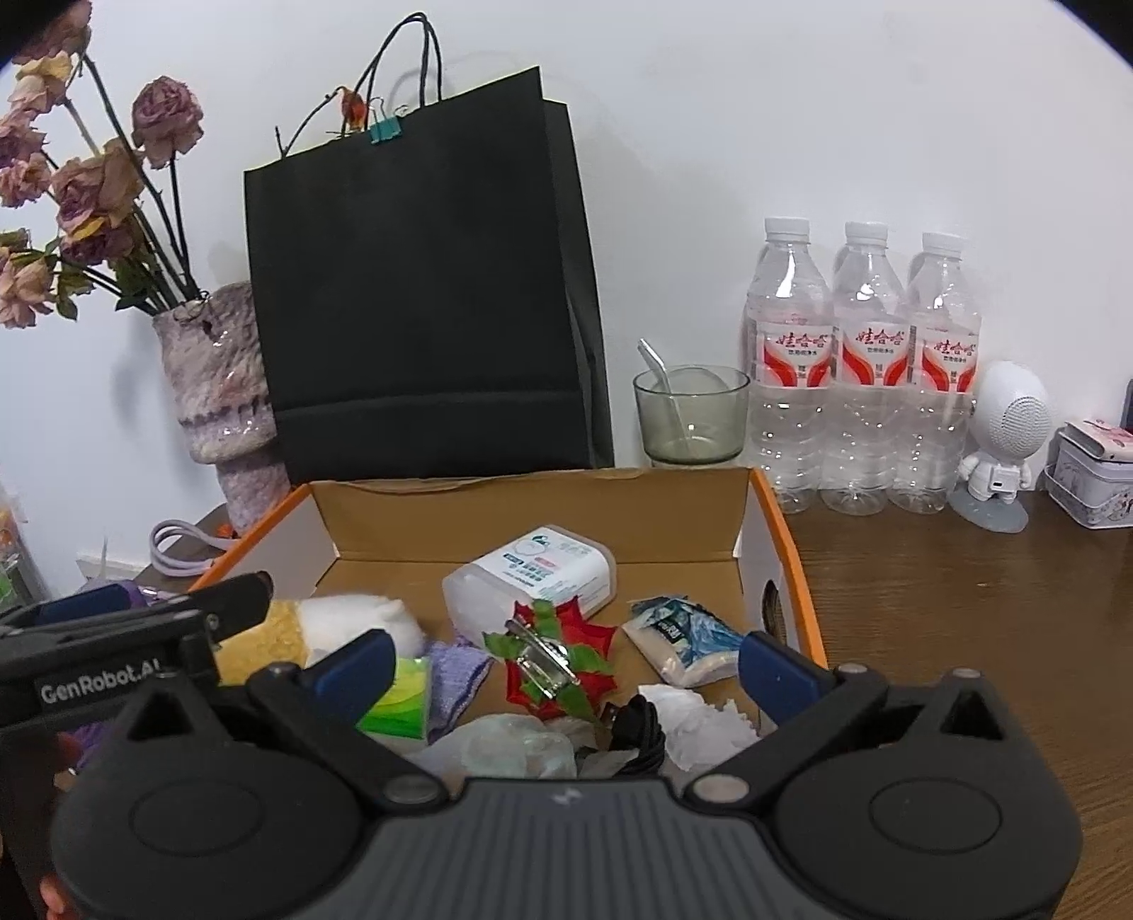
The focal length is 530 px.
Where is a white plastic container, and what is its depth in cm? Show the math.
Location: (552, 563)
Endpoints: (446, 604), (613, 558)
Span in the image = sqrt((613 - 446)**2 + (604 - 558)**2) = 173 px
Actual span ~ 10.0 cm
Depth = focal length * actual span / span in the image = 530 * 10.0 / 173 = 30.6 cm
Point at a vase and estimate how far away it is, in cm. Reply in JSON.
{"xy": [210, 340], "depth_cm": 34.6}
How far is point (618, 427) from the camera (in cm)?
42.8
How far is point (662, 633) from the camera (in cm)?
27.5
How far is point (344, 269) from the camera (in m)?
0.311
